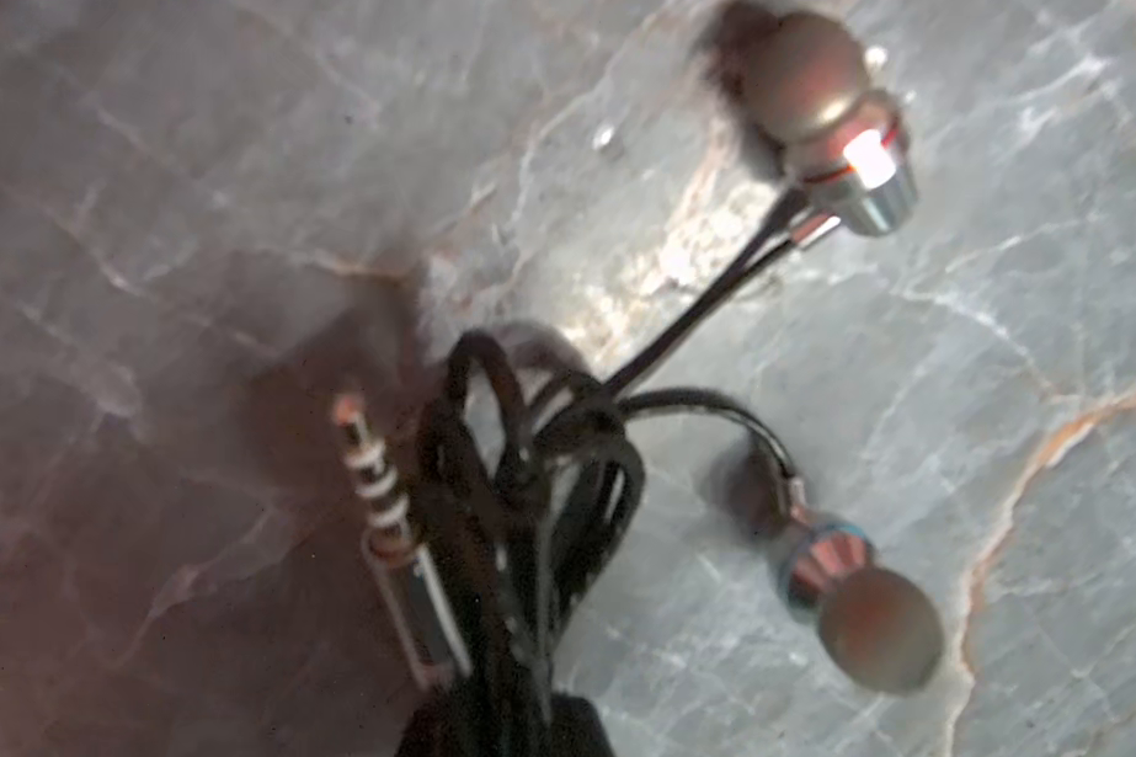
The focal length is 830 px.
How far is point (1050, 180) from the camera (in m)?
0.099
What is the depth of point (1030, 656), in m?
0.117
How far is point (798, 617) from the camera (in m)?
0.104
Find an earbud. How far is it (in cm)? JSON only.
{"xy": [811, 95], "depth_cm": 8.5}
